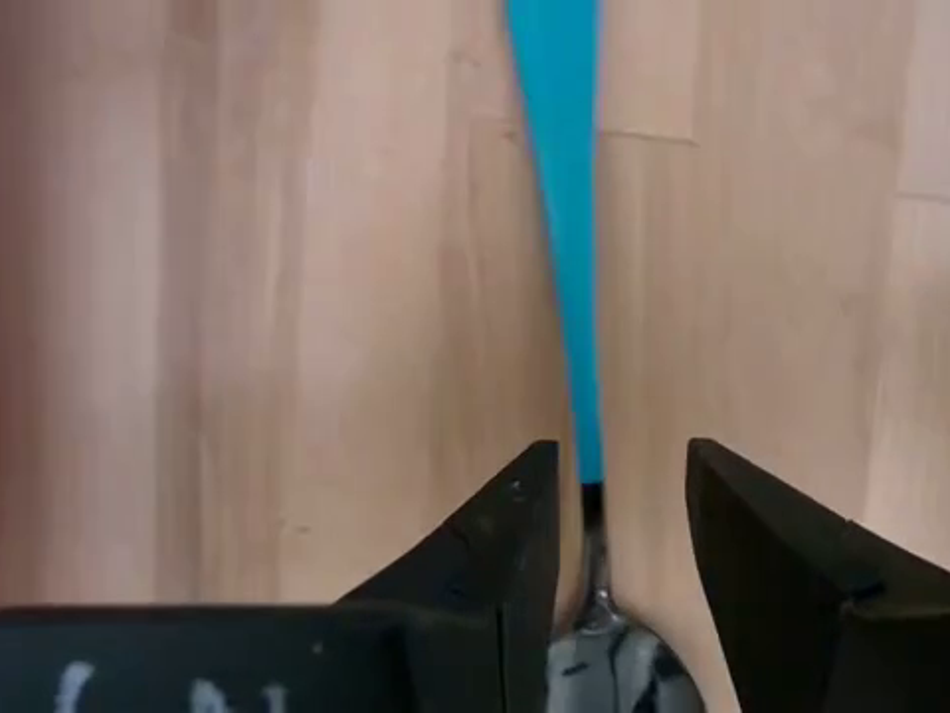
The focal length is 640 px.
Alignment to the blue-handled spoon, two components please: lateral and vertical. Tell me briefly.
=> 0.000 meters left and 0.045 meters down, roughly.
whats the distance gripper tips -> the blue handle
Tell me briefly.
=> 0.076 meters in a straight line.
